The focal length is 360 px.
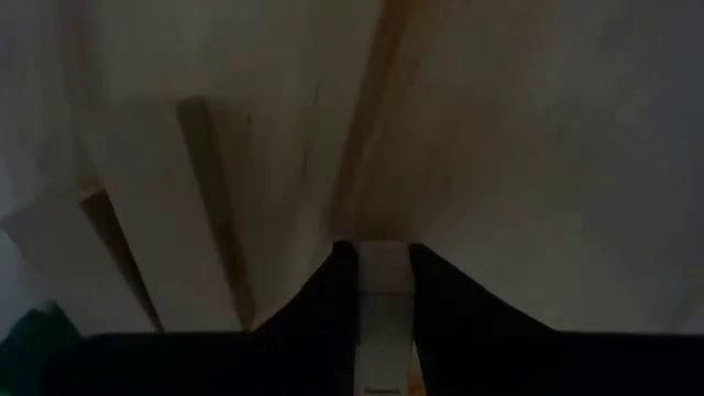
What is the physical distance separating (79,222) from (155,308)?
0.03 m

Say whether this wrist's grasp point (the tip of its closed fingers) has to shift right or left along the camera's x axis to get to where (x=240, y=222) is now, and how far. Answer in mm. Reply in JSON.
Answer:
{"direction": "left", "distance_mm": 47}

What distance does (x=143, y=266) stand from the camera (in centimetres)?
10.5

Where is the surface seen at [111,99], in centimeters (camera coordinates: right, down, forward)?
(-6.8, -2.9, 9.9)

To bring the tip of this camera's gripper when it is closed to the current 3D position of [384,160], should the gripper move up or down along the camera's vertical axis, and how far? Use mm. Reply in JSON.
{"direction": "up", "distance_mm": 32}

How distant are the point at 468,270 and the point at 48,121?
13.8 cm

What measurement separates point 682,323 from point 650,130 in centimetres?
8.4

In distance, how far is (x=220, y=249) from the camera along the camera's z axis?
0.11 meters

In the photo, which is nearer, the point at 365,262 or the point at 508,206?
the point at 365,262

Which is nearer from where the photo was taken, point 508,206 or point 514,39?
point 514,39

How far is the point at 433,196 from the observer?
11.2 cm

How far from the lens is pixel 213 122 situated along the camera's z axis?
10.2 cm

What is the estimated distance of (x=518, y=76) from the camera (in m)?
0.10

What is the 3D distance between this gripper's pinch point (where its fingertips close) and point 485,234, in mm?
36

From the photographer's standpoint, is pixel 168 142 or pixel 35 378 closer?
pixel 168 142

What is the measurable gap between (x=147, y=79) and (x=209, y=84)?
0.055 ft

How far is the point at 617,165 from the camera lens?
0.358ft

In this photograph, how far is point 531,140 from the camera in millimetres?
105

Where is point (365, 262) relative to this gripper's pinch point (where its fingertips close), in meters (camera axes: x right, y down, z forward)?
(-0.007, -0.003, -0.016)

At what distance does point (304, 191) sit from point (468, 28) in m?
0.07

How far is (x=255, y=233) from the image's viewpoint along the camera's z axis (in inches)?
4.59

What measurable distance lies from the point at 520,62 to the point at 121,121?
0.10 m

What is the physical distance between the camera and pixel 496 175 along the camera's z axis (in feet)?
0.36

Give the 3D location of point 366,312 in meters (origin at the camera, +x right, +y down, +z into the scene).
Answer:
(0.003, 0.026, 0.083)

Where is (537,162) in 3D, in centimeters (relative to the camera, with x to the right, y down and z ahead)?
(5.6, -1.2, 10.8)
